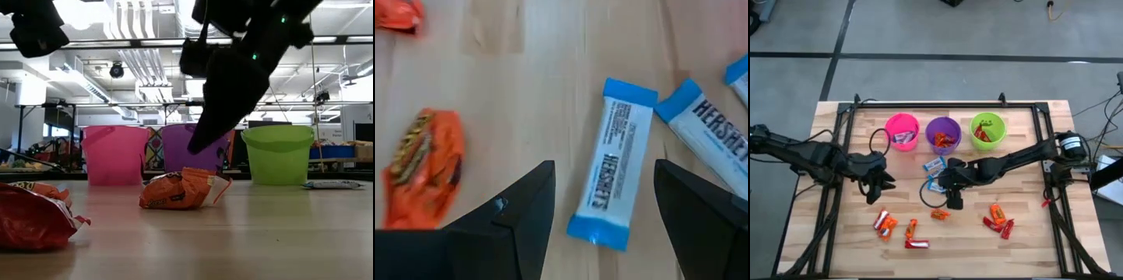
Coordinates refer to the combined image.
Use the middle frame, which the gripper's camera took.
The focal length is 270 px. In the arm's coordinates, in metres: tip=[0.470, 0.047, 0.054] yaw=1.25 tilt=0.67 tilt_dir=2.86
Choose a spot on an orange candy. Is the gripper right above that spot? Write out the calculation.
Orange candy: pixel (422, 167)
Going straight down, the gripper lands at: (606, 187)
Offset right in the picture: about -0.093 m
Offset up in the picture: about 0.007 m
Picture right, in the arm's axes = (cos(yaw), sin(yaw)) = (cos(1.25), sin(1.25)) = (0.315, 0.949)
Picture up, in the arm's axes = (-sin(yaw), cos(yaw)) = (-0.949, 0.315)
Move = offset right * picture right + offset up * picture up = -0.093 * (0.315, 0.949) + 0.007 * (-0.949, 0.315) = (-0.036, -0.086) m
New position = tip + move = (0.470, 0.047) + (-0.036, -0.086) = (0.434, -0.039) m
Distance to move = sqrt((-0.036)^2 + (-0.086)^2) = 0.093 m
Lined up (within 0.02 m)? 0.093 >= 0.02, so no
